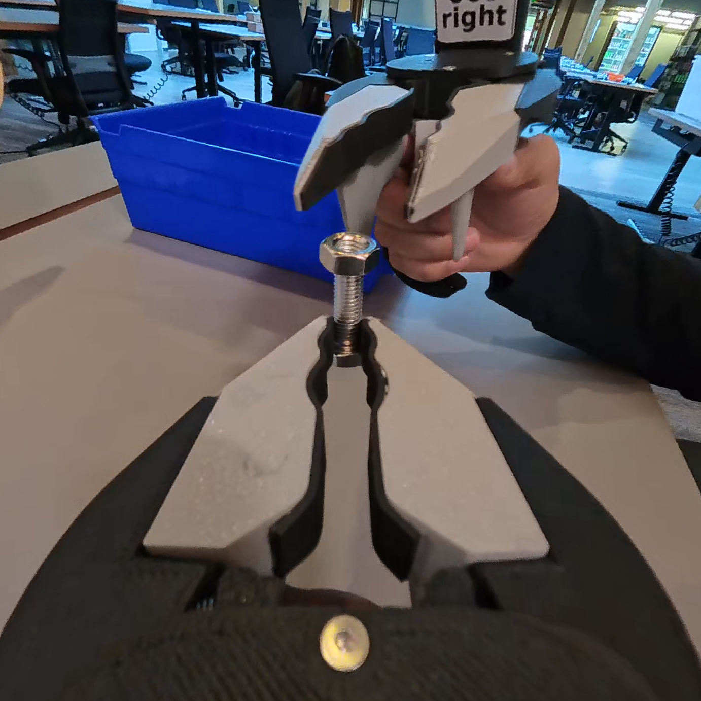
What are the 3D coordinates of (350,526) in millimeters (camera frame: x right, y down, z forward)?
(0, 88, 204)

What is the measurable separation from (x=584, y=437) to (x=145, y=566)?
0.28 metres

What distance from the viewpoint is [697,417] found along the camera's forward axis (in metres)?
1.49

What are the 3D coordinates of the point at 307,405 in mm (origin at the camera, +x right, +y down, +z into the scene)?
(-10, 12, 94)

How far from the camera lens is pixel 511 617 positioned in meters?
0.05

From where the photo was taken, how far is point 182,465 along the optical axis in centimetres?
7.8

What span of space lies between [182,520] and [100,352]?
0.26 meters

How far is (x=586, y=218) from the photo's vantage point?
27.9 cm

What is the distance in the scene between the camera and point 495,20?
0.20m

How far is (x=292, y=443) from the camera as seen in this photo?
0.08m

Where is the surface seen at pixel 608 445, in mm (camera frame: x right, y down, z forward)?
(170, 62, 269)

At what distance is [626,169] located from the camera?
4616 millimetres

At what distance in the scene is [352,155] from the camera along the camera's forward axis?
0.504ft

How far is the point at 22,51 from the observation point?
220.9 cm

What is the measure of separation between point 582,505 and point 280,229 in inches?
13.67

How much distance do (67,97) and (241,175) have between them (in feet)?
9.31
